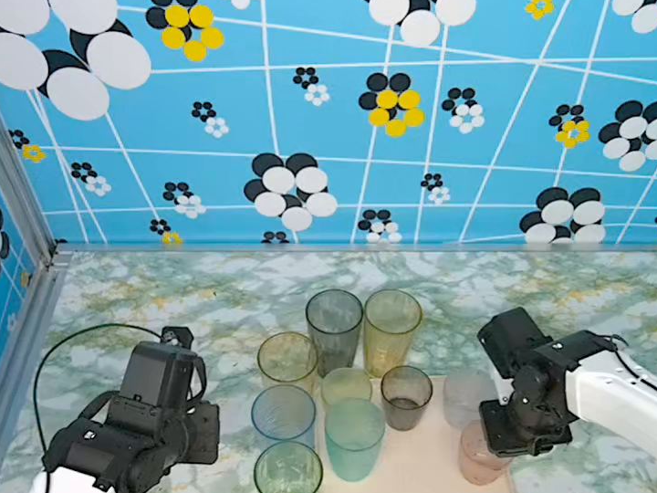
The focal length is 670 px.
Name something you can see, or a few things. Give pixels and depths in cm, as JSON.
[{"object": "teal glass", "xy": [356, 437], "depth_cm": 87.0}, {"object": "blue short glass", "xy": [280, 412], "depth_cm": 93.3}, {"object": "small grey glass", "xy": [406, 388], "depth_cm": 99.6}, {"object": "tall grey glass", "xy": [333, 331], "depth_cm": 95.1}, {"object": "tall yellow glass", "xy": [390, 330], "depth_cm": 94.8}]
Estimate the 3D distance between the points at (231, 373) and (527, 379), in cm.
52.0
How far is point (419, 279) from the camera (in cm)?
118.6
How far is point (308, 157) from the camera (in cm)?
112.6
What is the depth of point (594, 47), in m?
0.979
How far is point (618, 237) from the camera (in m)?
1.258
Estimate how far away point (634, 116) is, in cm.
106.3
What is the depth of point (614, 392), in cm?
59.8
